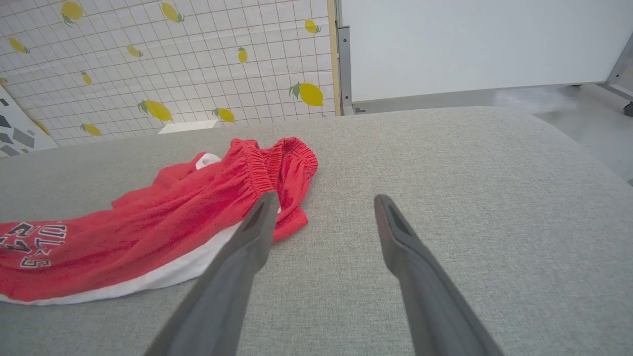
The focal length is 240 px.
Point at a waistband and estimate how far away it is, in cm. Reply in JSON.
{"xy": [256, 167], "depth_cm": 24.0}
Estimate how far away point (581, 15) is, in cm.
82.2
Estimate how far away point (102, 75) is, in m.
0.83
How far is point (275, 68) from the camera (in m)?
0.81
